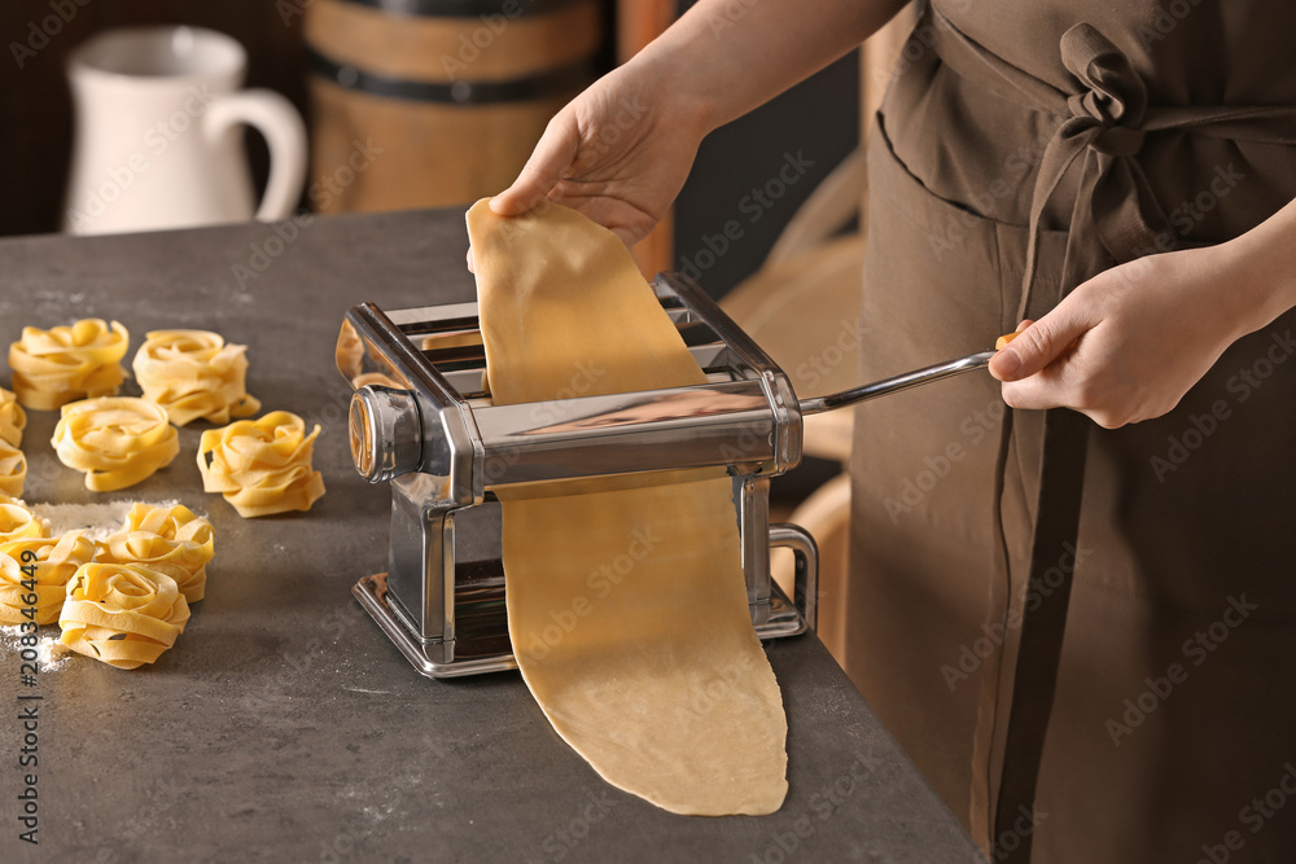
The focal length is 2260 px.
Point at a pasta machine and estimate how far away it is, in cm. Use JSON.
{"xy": [560, 444], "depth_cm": 97.8}
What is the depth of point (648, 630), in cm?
102.6
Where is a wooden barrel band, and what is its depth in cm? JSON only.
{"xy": [458, 87], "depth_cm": 202.6}
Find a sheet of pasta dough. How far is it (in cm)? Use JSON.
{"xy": [624, 548], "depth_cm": 102.7}
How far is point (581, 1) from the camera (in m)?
2.060
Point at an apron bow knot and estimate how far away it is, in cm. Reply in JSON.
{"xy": [1103, 93], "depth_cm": 111.4}
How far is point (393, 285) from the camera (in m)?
1.351
